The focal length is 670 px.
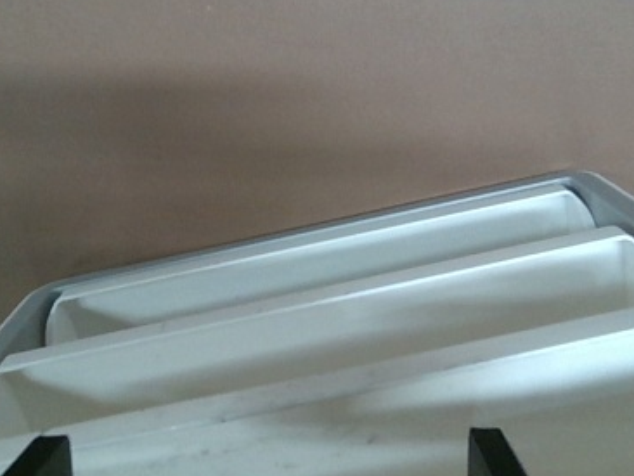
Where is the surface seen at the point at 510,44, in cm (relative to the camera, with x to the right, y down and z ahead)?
(9.0, -9.0, 30.6)

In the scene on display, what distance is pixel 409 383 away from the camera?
186mm

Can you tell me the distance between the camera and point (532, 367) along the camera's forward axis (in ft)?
0.60

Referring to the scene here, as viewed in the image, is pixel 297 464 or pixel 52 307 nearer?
pixel 297 464

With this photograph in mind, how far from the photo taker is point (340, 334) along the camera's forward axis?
0.839ft

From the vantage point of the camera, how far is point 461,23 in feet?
0.99

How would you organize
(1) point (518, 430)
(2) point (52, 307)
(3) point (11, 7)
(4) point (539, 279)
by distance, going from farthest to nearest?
1. (2) point (52, 307)
2. (3) point (11, 7)
3. (4) point (539, 279)
4. (1) point (518, 430)

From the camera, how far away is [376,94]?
0.31 metres

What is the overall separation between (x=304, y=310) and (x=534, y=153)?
0.490 ft

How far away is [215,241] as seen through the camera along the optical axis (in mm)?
338

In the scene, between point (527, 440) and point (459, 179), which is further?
point (459, 179)

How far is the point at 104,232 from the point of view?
33.4 cm

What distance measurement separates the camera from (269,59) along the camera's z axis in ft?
1.00

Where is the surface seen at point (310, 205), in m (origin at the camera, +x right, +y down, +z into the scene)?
(-0.003, -0.017, 0.333)

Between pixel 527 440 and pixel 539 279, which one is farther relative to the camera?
pixel 539 279

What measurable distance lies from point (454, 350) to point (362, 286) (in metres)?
0.07

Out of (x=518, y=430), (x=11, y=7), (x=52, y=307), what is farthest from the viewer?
(x=52, y=307)

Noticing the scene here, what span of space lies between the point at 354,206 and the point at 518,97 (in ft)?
0.31

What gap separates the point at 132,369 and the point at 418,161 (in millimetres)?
162

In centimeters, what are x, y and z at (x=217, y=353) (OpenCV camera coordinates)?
(-3.8, 4.4, 26.0)

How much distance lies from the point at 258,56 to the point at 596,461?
21.2 cm

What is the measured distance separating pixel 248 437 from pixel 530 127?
0.21 m

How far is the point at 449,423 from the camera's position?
0.19 m
